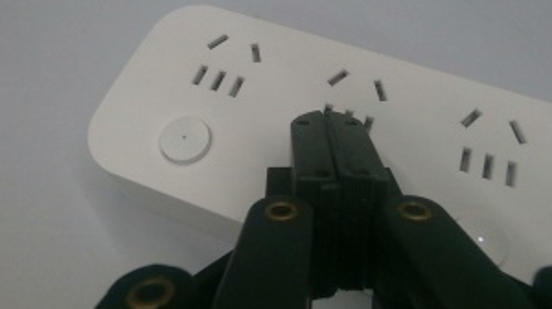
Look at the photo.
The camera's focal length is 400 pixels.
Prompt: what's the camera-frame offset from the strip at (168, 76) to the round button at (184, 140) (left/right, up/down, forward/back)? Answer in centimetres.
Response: 0.8 right, 2.0 down, 1.2 back

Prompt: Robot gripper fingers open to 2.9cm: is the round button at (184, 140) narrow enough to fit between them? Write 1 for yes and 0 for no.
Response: 1

